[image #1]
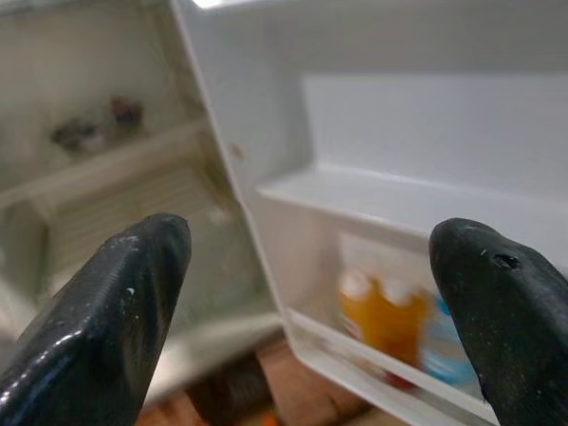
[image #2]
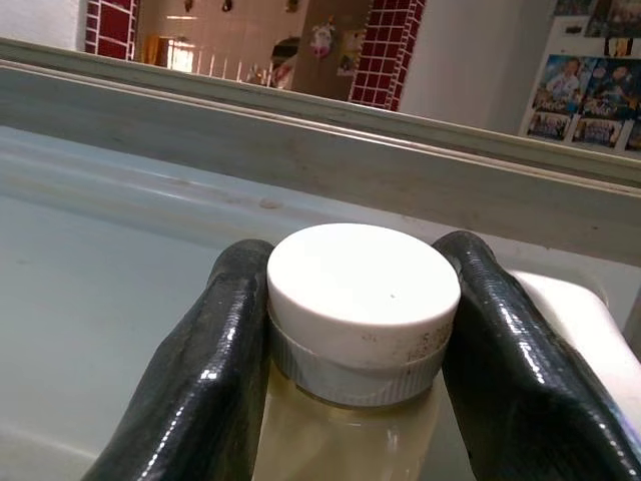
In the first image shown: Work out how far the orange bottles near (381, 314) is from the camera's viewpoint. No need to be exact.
The orange bottles near (381, 314) sits about 0.47 meters away.
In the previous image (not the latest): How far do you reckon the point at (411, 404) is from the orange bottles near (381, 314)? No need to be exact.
~0.12 meters
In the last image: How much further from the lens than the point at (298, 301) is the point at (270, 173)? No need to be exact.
Depth difference is 0.08 meters.
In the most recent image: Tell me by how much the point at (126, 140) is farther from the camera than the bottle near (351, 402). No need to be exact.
Close to 0.08 meters.
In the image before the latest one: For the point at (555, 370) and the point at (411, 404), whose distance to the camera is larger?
The point at (411, 404) is further away.
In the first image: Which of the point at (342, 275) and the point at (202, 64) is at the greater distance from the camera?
I think the point at (342, 275).
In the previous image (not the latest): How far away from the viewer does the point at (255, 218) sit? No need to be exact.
0.44 meters.
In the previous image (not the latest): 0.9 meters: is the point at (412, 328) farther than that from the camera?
no
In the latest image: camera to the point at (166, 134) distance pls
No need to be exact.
The camera is 0.15 meters from the point at (166, 134).
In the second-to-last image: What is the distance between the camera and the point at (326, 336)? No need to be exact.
Estimated at 0.51 meters.
